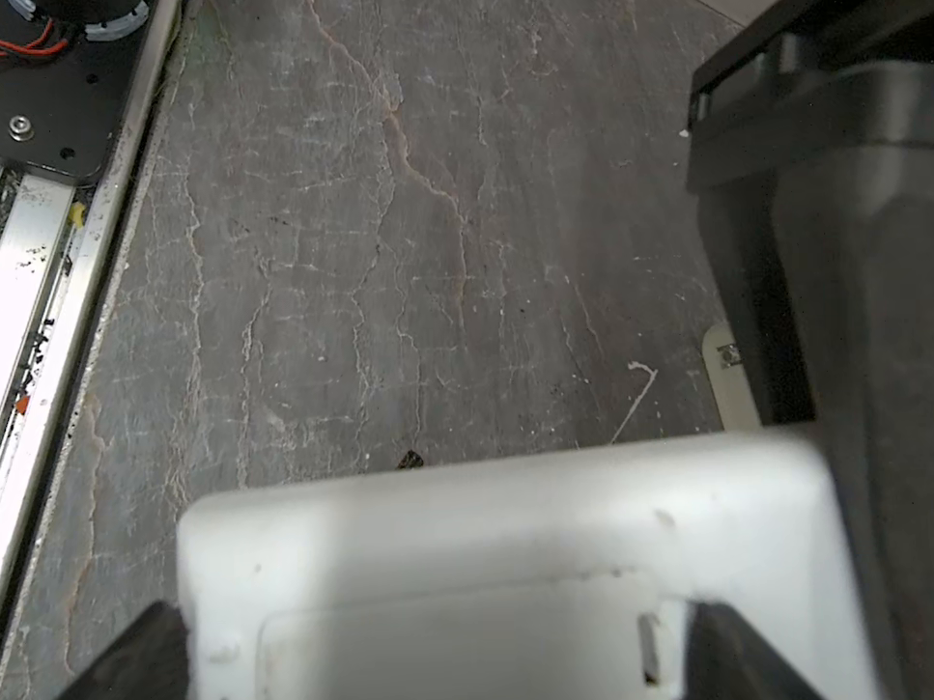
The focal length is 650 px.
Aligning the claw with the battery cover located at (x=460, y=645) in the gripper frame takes 0.4 centimeters to the right and 0.3 centimeters down.
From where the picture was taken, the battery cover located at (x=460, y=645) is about 9.6 centimeters away.
